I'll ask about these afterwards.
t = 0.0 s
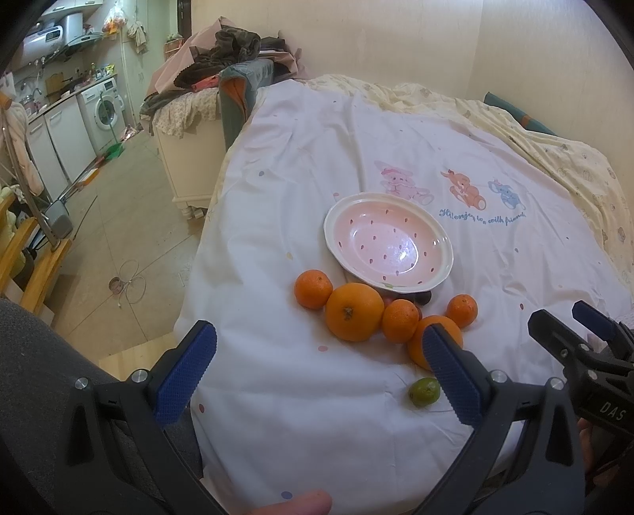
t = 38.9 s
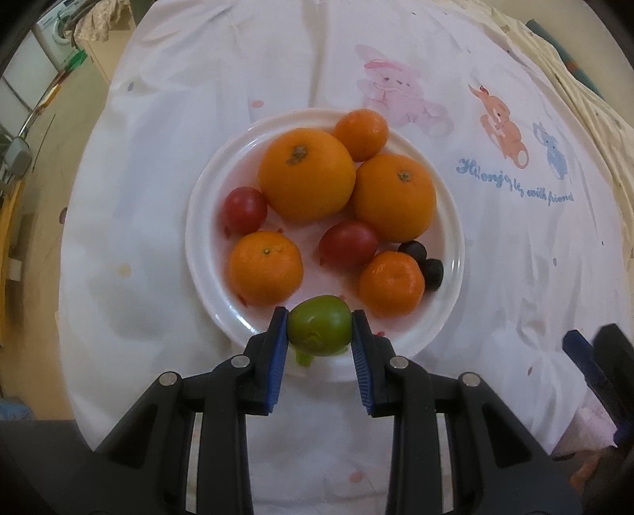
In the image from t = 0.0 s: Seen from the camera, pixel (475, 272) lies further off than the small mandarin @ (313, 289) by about 69 mm.
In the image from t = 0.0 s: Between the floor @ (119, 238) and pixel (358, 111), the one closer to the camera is pixel (358, 111).
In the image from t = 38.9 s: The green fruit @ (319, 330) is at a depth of 106 mm.
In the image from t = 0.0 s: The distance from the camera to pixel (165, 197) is 1146 mm.
